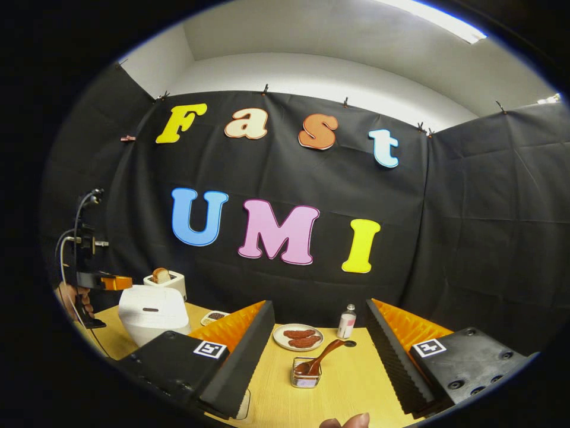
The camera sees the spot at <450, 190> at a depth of 75.9 centimetres.
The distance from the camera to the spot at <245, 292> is 87.2 centimetres.
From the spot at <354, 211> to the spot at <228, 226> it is 62.7 centimetres.
